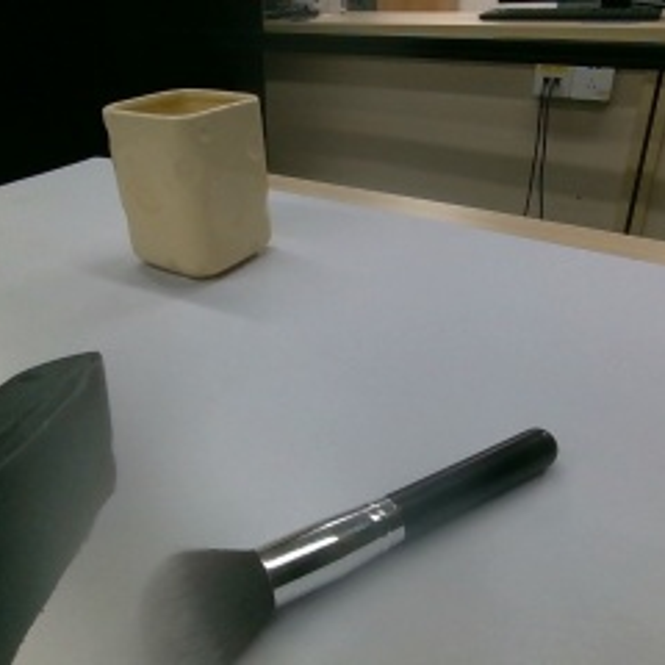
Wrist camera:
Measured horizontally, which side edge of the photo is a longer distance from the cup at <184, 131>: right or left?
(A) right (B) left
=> (A) right
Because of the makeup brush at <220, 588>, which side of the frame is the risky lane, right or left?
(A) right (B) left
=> (B) left
